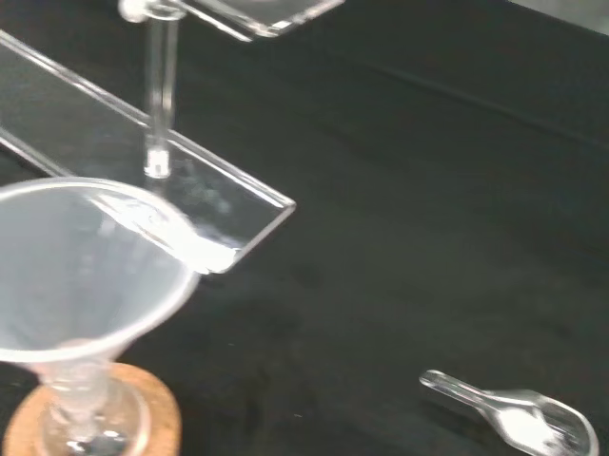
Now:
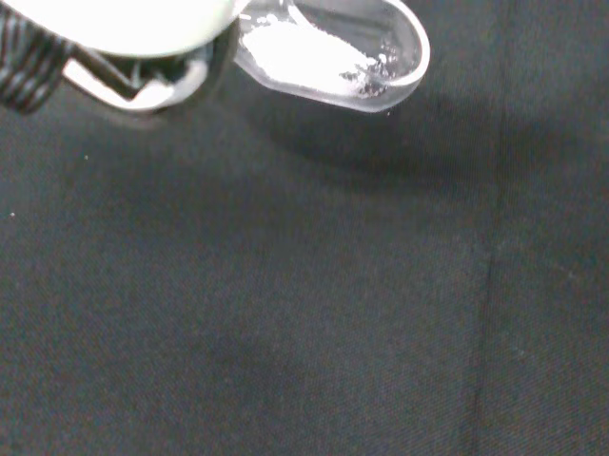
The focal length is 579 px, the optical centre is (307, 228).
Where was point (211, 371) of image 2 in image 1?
out of view
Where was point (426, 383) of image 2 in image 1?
out of view
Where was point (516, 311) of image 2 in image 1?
out of view
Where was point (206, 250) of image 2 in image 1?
out of view
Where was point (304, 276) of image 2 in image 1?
out of view
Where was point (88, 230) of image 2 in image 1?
out of view
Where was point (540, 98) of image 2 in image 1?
out of view
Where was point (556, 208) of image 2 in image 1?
out of view
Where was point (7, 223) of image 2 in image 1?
out of view
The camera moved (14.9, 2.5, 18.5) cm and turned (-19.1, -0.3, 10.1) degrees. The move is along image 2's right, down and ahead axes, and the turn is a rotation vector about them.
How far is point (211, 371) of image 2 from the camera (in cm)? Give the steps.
Same point in image 1: out of view, so can't triangulate
Estimated depth ~ 14.4 cm
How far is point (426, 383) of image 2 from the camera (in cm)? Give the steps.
Same point in image 1: out of view, so can't triangulate
Estimated depth ~ 14.6 cm
